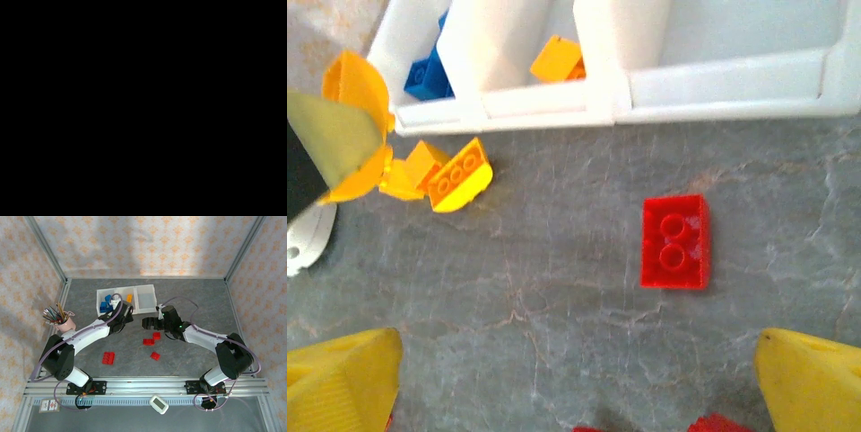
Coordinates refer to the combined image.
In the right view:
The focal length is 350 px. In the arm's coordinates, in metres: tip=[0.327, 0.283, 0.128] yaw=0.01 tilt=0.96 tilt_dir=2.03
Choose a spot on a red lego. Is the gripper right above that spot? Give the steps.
Red lego: pixel (675, 241)
Where the gripper would land: (690, 347)
Offset right in the image ≈ 0.004 m
Offset up in the image ≈ 0.052 m
Image right, in the arm's axes = (cos(yaw), sin(yaw)) = (cos(0.01), sin(0.01)) = (1.000, 0.010)
Image up, in the arm's axes = (-sin(yaw), cos(yaw)) = (-0.010, 1.000)
Move = offset right × image right + offset up × image up = 0.004 × (1.000, 0.010) + 0.052 × (-0.010, 1.000) = (0.003, 0.052) m
Target = tip + move = (0.327, 0.283) + (0.003, 0.052) = (0.330, 0.335) m
Distance to move = √(0.003² + 0.052²) = 0.052 m
Lined up (within 0.02 m)? 0.052 ≥ 0.02, so no
